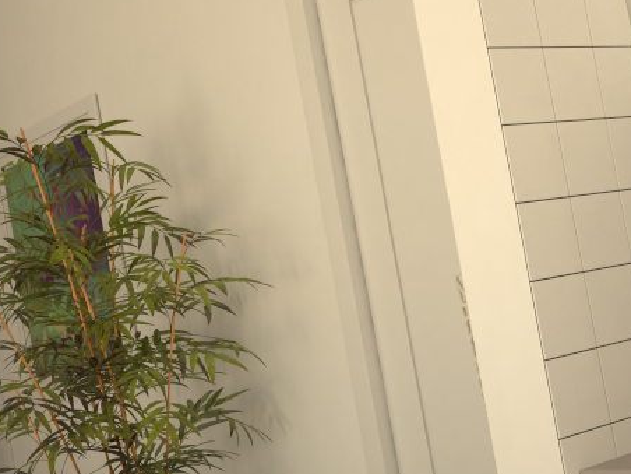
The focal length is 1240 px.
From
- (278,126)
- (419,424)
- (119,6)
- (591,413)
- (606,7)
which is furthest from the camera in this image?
(119,6)

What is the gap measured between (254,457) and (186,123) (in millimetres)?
883

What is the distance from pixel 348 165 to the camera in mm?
2783

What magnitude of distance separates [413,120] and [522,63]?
3.53 feet

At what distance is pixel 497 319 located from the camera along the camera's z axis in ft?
5.03

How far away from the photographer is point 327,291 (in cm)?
285

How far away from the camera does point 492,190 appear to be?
1516 mm

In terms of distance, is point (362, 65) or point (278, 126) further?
point (278, 126)

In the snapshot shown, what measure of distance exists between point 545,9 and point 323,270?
1368 millimetres

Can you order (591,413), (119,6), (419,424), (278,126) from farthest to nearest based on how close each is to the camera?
(119,6), (278,126), (419,424), (591,413)

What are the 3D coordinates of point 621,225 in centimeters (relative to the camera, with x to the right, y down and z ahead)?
(40, -1, 159)

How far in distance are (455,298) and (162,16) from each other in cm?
125

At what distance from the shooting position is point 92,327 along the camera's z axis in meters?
2.77

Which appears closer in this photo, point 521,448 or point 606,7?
point 521,448

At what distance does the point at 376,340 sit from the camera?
2768 mm

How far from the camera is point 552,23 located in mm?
1569

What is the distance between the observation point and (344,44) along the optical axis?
9.02ft

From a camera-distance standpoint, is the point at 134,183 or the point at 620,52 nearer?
the point at 620,52

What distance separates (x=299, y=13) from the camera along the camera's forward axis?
9.21 ft

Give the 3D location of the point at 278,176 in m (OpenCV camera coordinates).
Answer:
(-0.09, -0.14, 2.96)

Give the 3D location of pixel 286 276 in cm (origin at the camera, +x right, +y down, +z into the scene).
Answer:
(-7, 9, 297)

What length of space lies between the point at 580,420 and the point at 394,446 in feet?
4.25

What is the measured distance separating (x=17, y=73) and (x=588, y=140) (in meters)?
2.85
